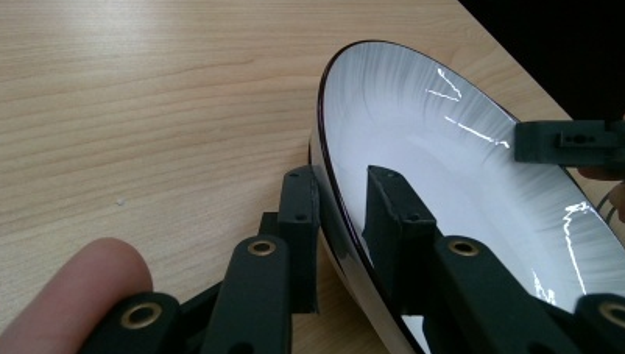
[request] What's the distance from my viewpoint to the surface at (434, 75)? In centimeters, please.
[reply] 19.6cm
[request] Is the surface at (69, 144) less than 8cm from the camera?
[reply] no
[request] Which is nearer to us in this shot, the surface at (614, 275) or the surface at (72, 236)?
[reply] the surface at (72, 236)
